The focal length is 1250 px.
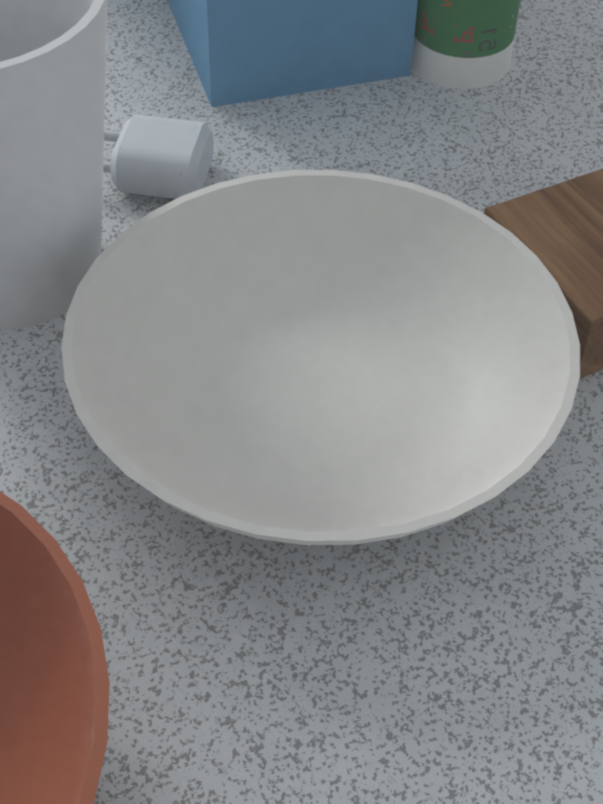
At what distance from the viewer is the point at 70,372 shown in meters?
0.366

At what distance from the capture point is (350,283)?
17.01 inches

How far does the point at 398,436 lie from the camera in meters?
0.392

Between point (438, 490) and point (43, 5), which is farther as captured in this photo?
point (43, 5)

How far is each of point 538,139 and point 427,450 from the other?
17.5 centimetres

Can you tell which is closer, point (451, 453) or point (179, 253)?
point (451, 453)

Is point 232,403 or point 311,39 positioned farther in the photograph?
point 311,39

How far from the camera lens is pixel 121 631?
34.8cm

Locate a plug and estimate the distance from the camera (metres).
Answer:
(159,156), 0.460 metres

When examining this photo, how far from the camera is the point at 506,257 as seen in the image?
0.410 m

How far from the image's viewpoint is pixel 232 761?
32.3cm

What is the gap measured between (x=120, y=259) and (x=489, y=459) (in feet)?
0.444

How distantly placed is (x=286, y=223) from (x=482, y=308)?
0.075m

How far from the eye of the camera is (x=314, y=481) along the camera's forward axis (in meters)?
0.379

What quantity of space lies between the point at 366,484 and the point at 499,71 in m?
0.229

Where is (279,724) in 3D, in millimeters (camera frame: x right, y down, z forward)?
(-6, 85, 330)

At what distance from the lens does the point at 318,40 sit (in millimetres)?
504

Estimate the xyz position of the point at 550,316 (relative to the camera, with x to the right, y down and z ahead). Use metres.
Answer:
(0.078, -0.027, 0.391)
